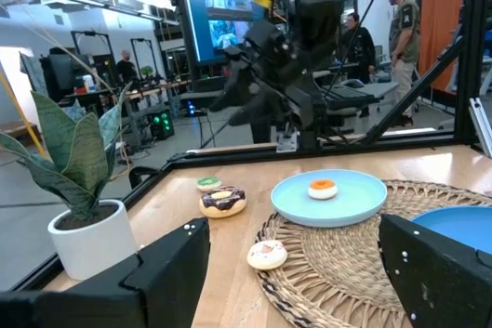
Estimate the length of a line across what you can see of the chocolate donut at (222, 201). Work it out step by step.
Actual size ≈ 7.7 cm
Edges: (200, 206), (245, 197)
Size in the image = √((245 − 200)² + (206 − 197)²) = 46 px
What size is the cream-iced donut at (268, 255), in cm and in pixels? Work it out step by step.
Actual size ≈ 4.8 cm
Edges: (247, 255), (286, 255)
Size in the image = 286 − 247 = 39 px
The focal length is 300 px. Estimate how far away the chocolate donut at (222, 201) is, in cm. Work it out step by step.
Distance = focal length × actual size ÷ size in the image = 300 × 7.7 ÷ 46 = 50.2 cm
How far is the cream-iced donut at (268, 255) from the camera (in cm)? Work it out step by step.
Distance = focal length × actual size ÷ size in the image = 300 × 4.8 ÷ 39 = 36.9 cm
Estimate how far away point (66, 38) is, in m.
4.181
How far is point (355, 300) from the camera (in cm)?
30.0
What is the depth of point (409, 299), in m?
0.086
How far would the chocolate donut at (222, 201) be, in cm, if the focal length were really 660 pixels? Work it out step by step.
Distance = focal length × actual size ÷ size in the image = 660 × 7.7 ÷ 46 = 110.5 cm
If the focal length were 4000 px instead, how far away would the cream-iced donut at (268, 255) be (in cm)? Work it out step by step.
Distance = focal length × actual size ÷ size in the image = 4000 × 4.8 ÷ 39 = 492.3 cm
